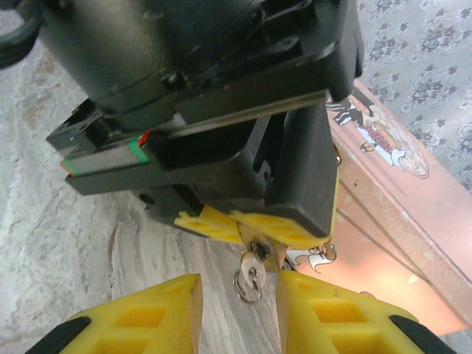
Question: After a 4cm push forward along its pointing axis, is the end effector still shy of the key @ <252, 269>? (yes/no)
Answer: no

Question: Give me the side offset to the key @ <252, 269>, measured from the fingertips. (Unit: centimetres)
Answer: right: 0.6cm

